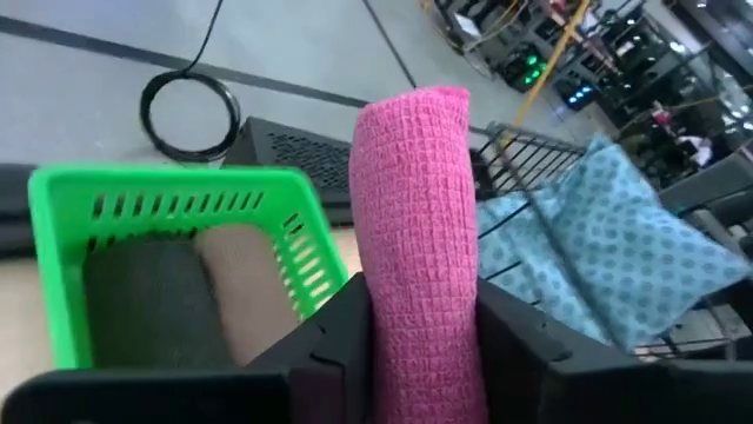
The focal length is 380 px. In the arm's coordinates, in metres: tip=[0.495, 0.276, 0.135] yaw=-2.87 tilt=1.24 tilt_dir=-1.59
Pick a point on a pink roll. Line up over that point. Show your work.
Pink roll: pixel (414, 224)
Where the gripper would land: (414, 282)
Gap right in the image ~ -0.021 m
Gap up in the image ~ -0.005 m, ignoring height (the point only appears above the landing spot because of the viewpoint)
Image right, in the arm's axes = (cos(yaw), sin(yaw)) = (cos(-2.87), sin(-2.87)) = (-0.963, -0.268)
Image up, in the arm's axes = (-sin(yaw), cos(yaw)) = (0.268, -0.963)
Move = gap right * image right + gap up * image up = -0.021 * (-0.963, -0.268) + (-0.005) * (0.268, -0.963) = (0.019, 0.010) m
New position = tip + move = (0.495, 0.276) + (0.019, 0.010) = (0.514, 0.286) m
Distance to move = sqrt(0.019**2 + 0.010**2) = 0.021 m
Lined up before moving (within 0.02 m)? 0.021 >= 0.02, so no
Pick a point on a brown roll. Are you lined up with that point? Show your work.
Brown roll: pixel (254, 283)
Where the gripper would land: (414, 282)
Gap right in the image ~ -0.015 m
Gap up in the image ~ 0.043 m
Image right, in the arm's axes = (cos(yaw), sin(yaw)) = (cos(-2.87), sin(-2.87)) = (-0.963, -0.268)
Image up, in the arm's axes = (-sin(yaw), cos(yaw)) = (0.268, -0.963)
Move = gap right * image right + gap up * image up = -0.015 * (-0.963, -0.268) + 0.043 * (0.268, -0.963) = (0.026, -0.037) m
New position = tip + move = (0.495, 0.276) + (0.026, -0.037) = (0.521, 0.239) m
Distance to move = sqrt(0.026**2 + (-0.037)**2) = 0.045 m
Lined up (within 0.02 m)? 0.045 >= 0.02, so no
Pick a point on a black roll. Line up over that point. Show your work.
Black roll: pixel (148, 307)
Where the gripper would land: (414, 282)
Gap right in the image ~ -0.053 m
Gap up in the image ~ 0.016 m, ignoring height (the point only appears below the landing spot because of the viewpoint)
Image right, in the arm's axes = (cos(yaw), sin(yaw)) = (cos(-2.87), sin(-2.87)) = (-0.963, -0.268)
Image up, in the arm's axes = (-sin(yaw), cos(yaw)) = (0.268, -0.963)
Move = gap right * image right + gap up * image up = -0.053 * (-0.963, -0.268) + 0.016 * (0.268, -0.963) = (0.055, -0.001) m
New position = tip + move = (0.495, 0.276) + (0.055, -0.001) = (0.550, 0.275) m
Distance to move = sqrt(0.055**2 + (-0.001)**2) = 0.055 m
Lined up before moving (within 0.02 m)? 0.055 >= 0.02, so no
